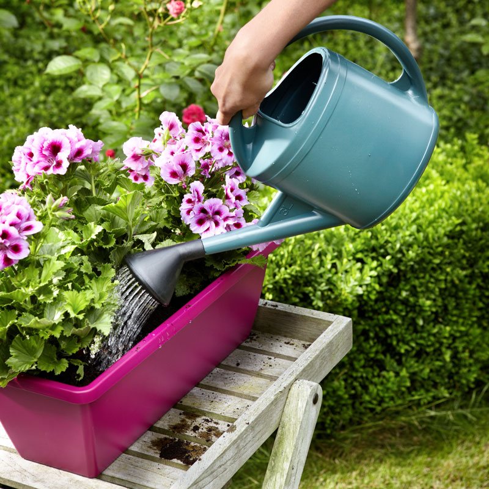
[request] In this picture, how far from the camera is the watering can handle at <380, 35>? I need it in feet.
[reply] 4.8 ft
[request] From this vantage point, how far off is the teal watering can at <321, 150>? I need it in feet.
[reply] 4.7 ft
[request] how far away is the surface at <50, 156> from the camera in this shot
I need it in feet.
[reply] 4.9 ft
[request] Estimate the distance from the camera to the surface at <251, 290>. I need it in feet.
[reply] 5.6 ft
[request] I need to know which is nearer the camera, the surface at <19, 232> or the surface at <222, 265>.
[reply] The surface at <19, 232>
